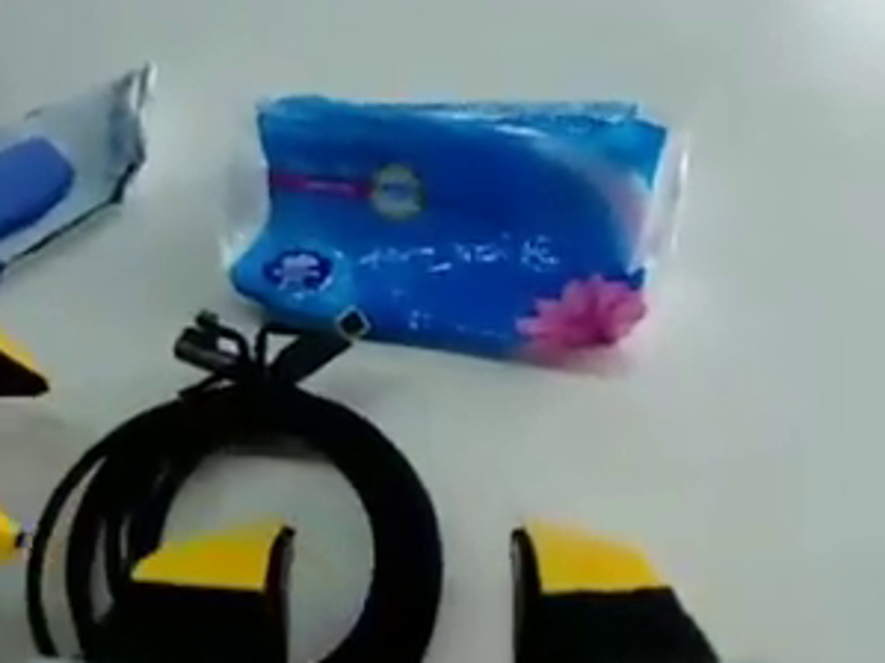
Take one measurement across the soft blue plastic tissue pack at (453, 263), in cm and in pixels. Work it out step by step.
True span: about 7.7 cm
Edges: (451, 351), (458, 105)
Span in the image = sqrt((458 - 451)^2 + (351 - 105)^2) = 246 px
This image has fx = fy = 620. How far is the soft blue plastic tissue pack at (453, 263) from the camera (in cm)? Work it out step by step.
Distance from the camera = focal length * true span / span in the image = 620 * 7.7 / 246 = 19.4 cm
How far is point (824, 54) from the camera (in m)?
0.238
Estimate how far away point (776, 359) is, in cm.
15.3
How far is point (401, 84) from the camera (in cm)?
27.3
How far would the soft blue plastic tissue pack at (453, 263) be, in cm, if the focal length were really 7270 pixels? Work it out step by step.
Distance from the camera = focal length * true span / span in the image = 7270 * 7.7 / 246 = 227.6 cm
